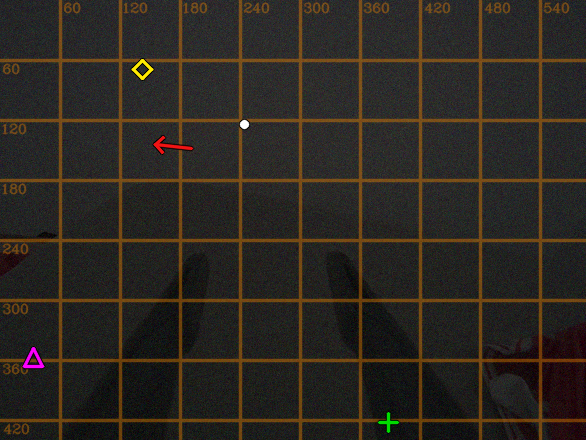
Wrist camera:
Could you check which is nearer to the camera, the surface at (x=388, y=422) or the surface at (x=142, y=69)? The surface at (x=388, y=422), by the look of it.
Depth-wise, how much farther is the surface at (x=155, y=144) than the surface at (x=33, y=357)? 48.3 centimetres.
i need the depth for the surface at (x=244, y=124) The depth is 65.9 centimetres.
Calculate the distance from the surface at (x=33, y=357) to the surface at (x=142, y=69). Around 60.0 centimetres, point to point.
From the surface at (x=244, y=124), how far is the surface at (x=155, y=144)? It comes to 22.3 centimetres.
